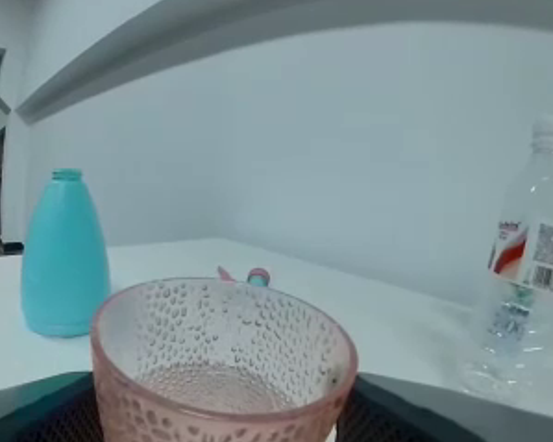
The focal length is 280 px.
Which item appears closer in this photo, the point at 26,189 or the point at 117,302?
the point at 117,302

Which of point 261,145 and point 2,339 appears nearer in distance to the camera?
point 2,339

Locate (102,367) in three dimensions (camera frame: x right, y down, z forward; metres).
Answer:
(-0.041, 0.036, 0.053)

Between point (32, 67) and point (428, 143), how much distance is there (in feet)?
9.30

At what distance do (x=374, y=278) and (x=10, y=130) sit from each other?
351.1 cm

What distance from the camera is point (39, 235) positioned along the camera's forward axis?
0.17 metres

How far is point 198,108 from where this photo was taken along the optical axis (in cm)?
83.4

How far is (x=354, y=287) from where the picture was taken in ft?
1.55

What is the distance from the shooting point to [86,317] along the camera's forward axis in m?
0.18

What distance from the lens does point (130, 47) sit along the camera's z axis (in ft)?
3.29

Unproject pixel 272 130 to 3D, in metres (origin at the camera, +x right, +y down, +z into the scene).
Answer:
(-0.005, -0.230, 0.701)

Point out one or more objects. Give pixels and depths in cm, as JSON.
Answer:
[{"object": "white table", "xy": [409, 322], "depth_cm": 35.2}]

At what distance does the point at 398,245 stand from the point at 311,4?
24.14 inches

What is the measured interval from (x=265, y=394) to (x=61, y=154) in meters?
2.08

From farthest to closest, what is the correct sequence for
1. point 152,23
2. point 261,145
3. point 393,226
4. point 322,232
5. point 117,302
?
point 152,23
point 261,145
point 322,232
point 393,226
point 117,302

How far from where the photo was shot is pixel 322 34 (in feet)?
2.04

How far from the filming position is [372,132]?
0.58 m

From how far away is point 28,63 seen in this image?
1.76 metres
